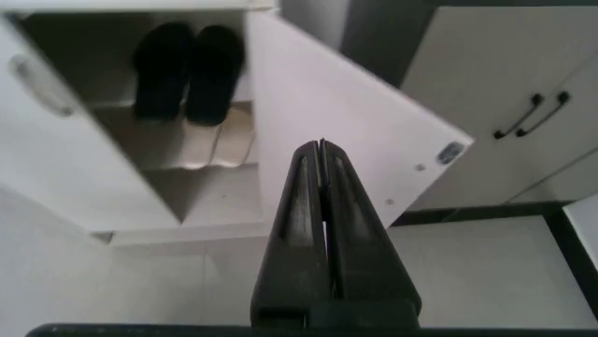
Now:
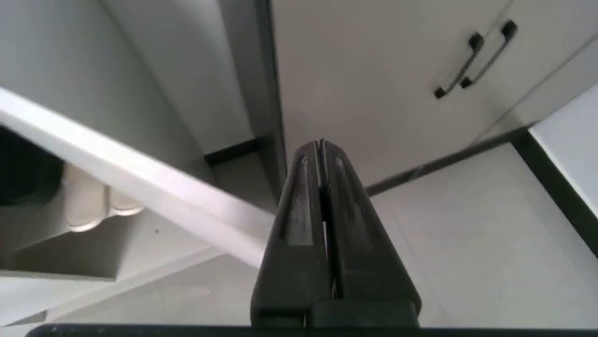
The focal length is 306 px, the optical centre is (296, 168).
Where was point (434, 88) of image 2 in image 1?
[495, 129]
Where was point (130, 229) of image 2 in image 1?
[203, 188]
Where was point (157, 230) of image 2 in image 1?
[224, 196]
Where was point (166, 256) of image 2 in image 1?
[226, 218]
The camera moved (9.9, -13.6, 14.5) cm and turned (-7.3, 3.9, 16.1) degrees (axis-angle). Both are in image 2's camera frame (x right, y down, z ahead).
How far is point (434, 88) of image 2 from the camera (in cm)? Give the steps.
Match in image 1: (495, 129)
Lens distortion: small
Corrected for the turn = (495, 129) rotated by (7.3, -3.9, -16.1) degrees = (450, 40)
Disparity in y = 40 - 88 = -48 px
Pixels from centre = 40 - 168 = -128 px
Depth = (focal length × move down - pixels from centre × move ahead) / disparity = (306 × (-13.6) - (-128) × 14.5) / (-48) = (-4161.6 - (-1856)) / (-48) = -2305.6 / (-48) = 48.0 cm
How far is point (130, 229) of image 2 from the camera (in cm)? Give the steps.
Match in image 1: (203, 188)
Lens distortion: small
Corrected for the turn = (203, 188) rotated by (7.3, -3.9, -16.1) degrees = (185, 178)
Disparity in x = 185 - 130 = 55 px
Pixels from centre = 185 - 296 = -111 px
Depth = (focal length × move right - pixels from centre × move ahead) / disparity = (306 × 9.9 - (-111) × 14.5) / 55 = (3029.4 - (-1609.5)) / 55 = 4638.9 / 55 = 84.3 cm
